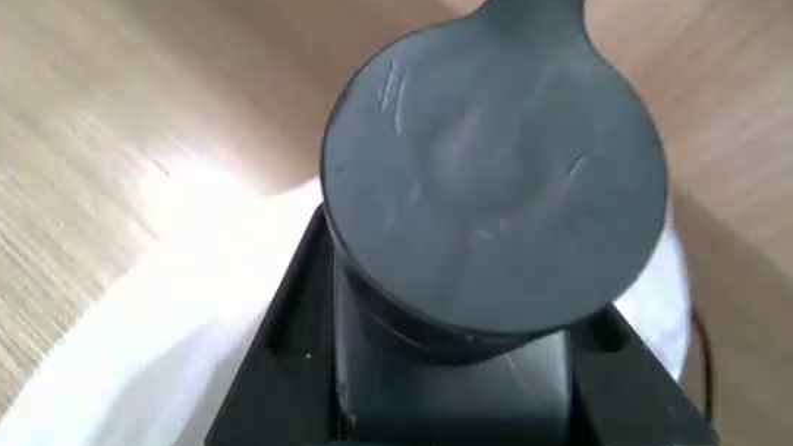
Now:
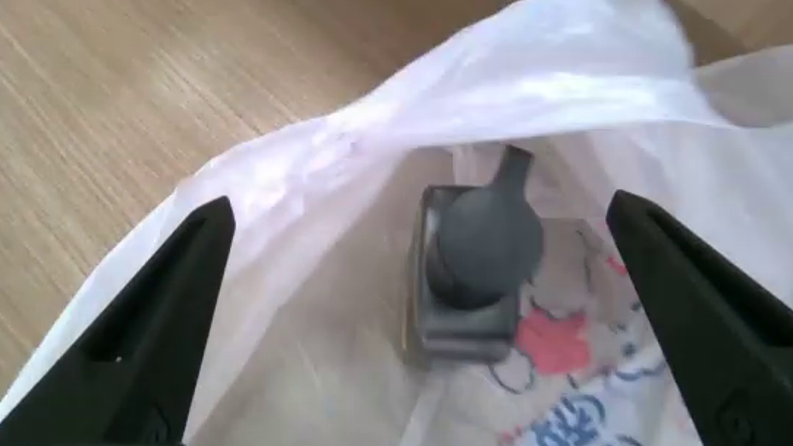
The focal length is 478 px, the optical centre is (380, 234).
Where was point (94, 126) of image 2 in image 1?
[6, 184]
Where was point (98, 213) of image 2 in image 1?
[14, 275]
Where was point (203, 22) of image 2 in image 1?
[124, 82]
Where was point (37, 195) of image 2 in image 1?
out of view
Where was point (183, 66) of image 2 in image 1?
[105, 125]
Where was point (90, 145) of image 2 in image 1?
[1, 204]
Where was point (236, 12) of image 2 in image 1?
[159, 74]
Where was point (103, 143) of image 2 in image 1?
[17, 201]
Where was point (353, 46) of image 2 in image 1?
[275, 112]
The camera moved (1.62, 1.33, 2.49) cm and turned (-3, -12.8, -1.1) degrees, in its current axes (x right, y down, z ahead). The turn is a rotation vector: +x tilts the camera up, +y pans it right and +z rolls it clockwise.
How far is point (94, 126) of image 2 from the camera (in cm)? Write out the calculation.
Match in image 1: (6, 184)
Lens distortion: small
Without the rotation = (6, 184) rotated by (3, 12.8, 1.1) degrees = (154, 161)
Disparity in x = 154 - 94 = 60 px
Pixels from centre = 154 - 380 = -226 px
Depth = (focal length * move right - pixels from centre * move ahead) / disparity = (478 * 1.62 - (-226) * 2.49) / 60 = (774.36 - (-562.74)) / 60 = 1337.1 / 60 = 22.3 cm
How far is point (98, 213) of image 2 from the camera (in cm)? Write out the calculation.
Match in image 1: (14, 275)
Lens distortion: small
Without the rotation = (14, 275) rotated by (3, 12.8, 1.1) degrees = (161, 241)
Disparity in x = 161 - 98 = 63 px
Pixels from centre = 161 - 380 = -219 px
Depth = (focal length * move right - pixels from centre * move ahead) / disparity = (478 * 1.62 - (-219) * 2.49) / 63 = (774.36 - (-545.31)) / 63 = 1319.67 / 63 = 20.9 cm
